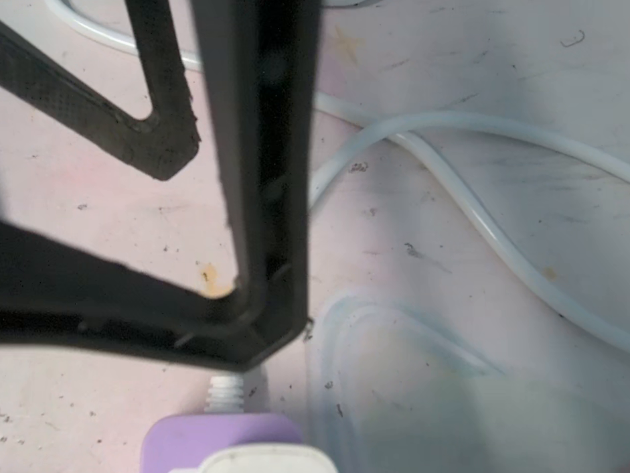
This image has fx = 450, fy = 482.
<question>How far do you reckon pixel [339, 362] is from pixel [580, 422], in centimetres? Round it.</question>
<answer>10 centimeters</answer>
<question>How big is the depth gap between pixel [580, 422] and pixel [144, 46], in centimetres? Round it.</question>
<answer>10 centimeters</answer>
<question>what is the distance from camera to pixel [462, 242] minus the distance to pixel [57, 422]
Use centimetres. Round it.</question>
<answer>7 centimeters</answer>
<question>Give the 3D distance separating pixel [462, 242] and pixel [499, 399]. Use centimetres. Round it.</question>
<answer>6 centimeters</answer>
